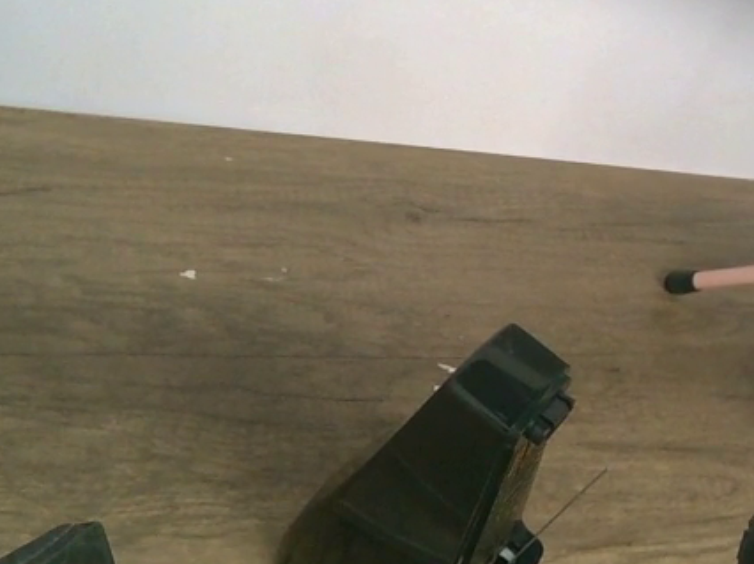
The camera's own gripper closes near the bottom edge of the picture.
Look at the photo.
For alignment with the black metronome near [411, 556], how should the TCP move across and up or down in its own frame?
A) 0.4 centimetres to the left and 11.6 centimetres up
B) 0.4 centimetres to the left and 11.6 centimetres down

B

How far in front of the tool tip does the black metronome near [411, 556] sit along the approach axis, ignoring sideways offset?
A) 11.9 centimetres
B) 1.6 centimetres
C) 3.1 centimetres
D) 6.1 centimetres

A

